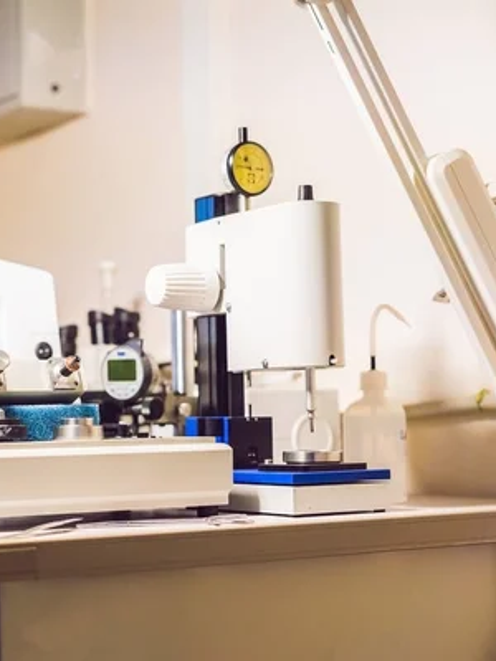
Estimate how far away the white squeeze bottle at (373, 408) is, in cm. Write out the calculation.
Edge pixels: (395, 307), (392, 502)
Physical size ≈ 24.9 cm
Size in the image = √((395 - 392)² + (502 - 307)²) = 195 px
Focal length ≈ 1200 px
Distance = focal length × physical size / size in the image = 1200 × 24.9 / 195 = 153.2 cm
